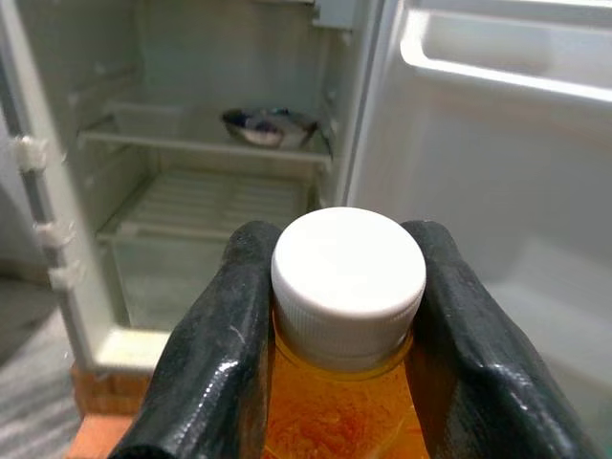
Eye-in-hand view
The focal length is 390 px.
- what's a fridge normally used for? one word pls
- Cooling
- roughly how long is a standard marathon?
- A marathon is about 42.2 km long.
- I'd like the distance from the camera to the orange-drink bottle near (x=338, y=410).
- about 83 mm
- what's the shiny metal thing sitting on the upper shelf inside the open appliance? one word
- Bowl
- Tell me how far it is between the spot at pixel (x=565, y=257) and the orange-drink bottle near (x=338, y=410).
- about 344 mm
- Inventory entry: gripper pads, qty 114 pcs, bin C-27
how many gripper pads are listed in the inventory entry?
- 114 pcs
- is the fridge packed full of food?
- No, it's nearly empty.
